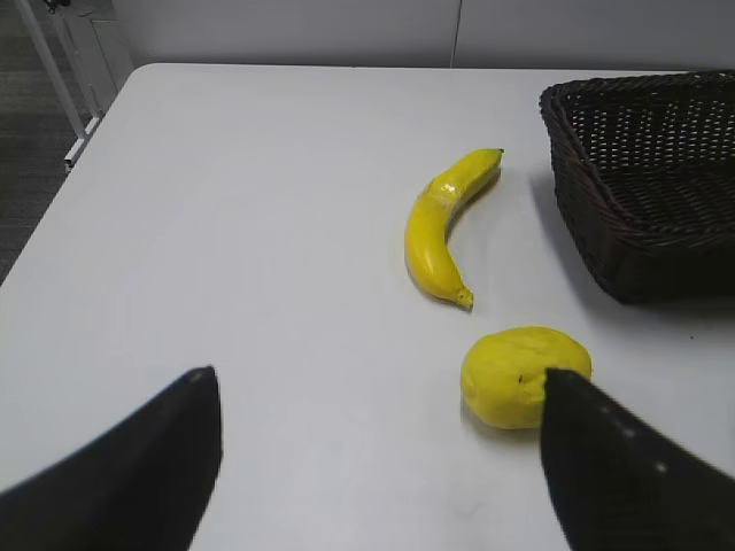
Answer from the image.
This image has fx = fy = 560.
(1) Give the along-axis distance from the fingertip plane to the banana. In centimetres, please. No need to be exact. Leave out the unit.
Solution: 32
(2) Need the left-right offset of the banana wrt the fingertips. In centimetres, please. No need to be exact. Leave out the unit. Count right as positive.
Solution: 4
(3) Estimate how much forward motion is left before the fingertips draw even with the lemon at (503, 370). In centimetres, please. No need to be exact. Leave out the unit.
Solution: 20
(4) left or right to line up w/ the lemon at (503, 370)?
Solution: right
